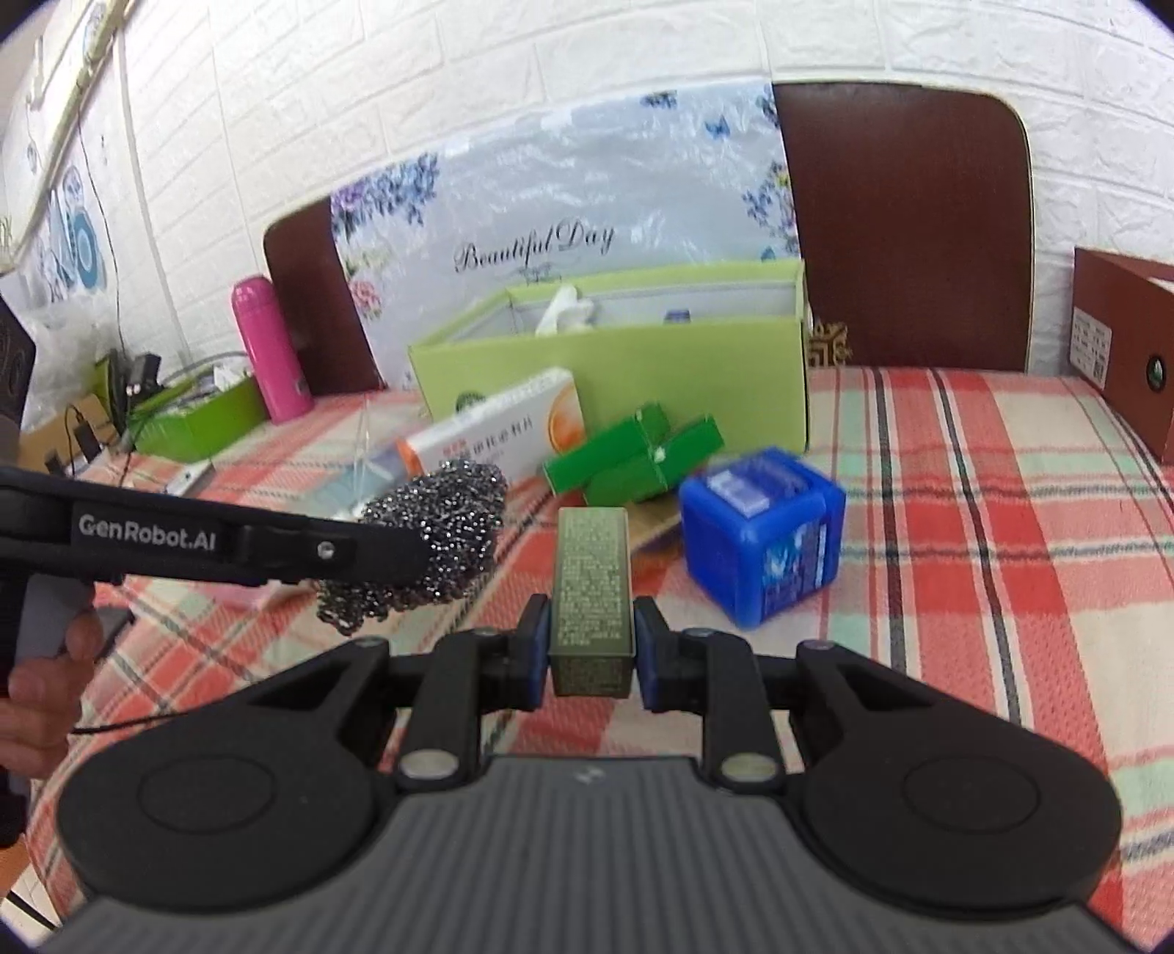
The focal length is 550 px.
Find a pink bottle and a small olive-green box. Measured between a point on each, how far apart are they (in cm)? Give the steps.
Pink bottle: pixel (268, 349), depth ≈ 59.9 cm
Small olive-green box: pixel (593, 595), depth ≈ 13.0 cm
Difference across the image ≈ 45.3 cm
Depth difference = 59.9 − 13.0 = 46.9 cm
Total distance = √(difference across the image² + depth difference²) = √(45.3² + 46.9²) = 65.2 cm
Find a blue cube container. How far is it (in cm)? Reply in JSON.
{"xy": [764, 533], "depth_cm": 20.3}
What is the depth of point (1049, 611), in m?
0.18
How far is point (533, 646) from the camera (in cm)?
10.2
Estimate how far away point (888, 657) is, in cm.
19.2
